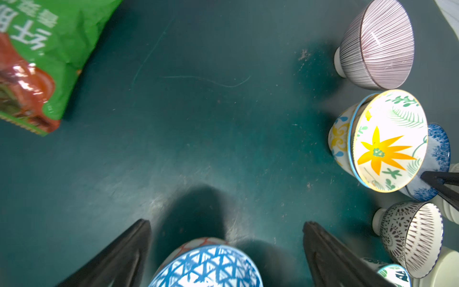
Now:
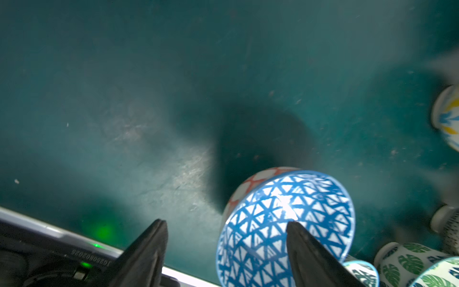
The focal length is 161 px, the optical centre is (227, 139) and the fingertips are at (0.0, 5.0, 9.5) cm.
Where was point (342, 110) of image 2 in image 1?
[248, 168]
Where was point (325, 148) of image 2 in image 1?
[244, 202]
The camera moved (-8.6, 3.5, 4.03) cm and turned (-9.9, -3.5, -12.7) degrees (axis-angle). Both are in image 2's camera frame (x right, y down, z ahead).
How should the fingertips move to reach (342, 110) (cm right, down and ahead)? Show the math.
Same point in image 1: (248, 168)
Lens distortion: small
Corrected for the turn = (248, 168) rotated by (9.9, 3.5, 12.7) degrees = (254, 145)
Disparity in x = 254 - 342 = -88 px
Pixels from centre = 254 - 227 = 27 px
Depth = (focal length * move right - pixels from centre * move ahead) / disparity = (161 * (-8.6) - 27 * 4.03) / (-88) = (-1384.6 - 108.81) / (-88) = -1493.41 / (-88) = 17.0 cm
Right of the camera = (x - centre x) * depth / focal length = (342 - 227) * 17.0 / 161 = 12.1 cm
Down from the camera = (y - centre y) * depth / focal length = (110 - 139) * 17.0 / 161 = -3.1 cm
Offset = (right, down, depth) - fingertips = (12.1, -3.1, 17.0) - (0.0, 5.0, 9.5) = (12.1, -8.1, 7.5) cm
Between the fingers? no
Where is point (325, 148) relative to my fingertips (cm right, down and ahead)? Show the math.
Same point in image 1: (244, 202)
Lens distortion: small
Corrected for the turn = (244, 202) rotated by (9.9, 3.5, 12.7) degrees = (242, 175)
Disparity in x = 242 - 325 = -83 px
Pixels from centre = 242 - 227 = 15 px
Depth = (focal length * move right - pixels from centre * move ahead) / disparity = (161 * (-8.6) - 15 * 4.03) / (-83) = (-1384.6 - 60.45) / (-83) = -1445.05 / (-83) = 17.4 cm
Right of the camera = (x - centre x) * depth / focal length = (325 - 227) * 17.4 / 161 = 10.6 cm
Down from the camera = (y - centre y) * depth / focal length = (148 - 139) * 17.4 / 161 = 1.0 cm
Offset = (right, down, depth) - fingertips = (10.6, 1.0, 17.4) - (0.0, 5.0, 9.5) = (10.6, -4.0, 7.9) cm
Between the fingers? no
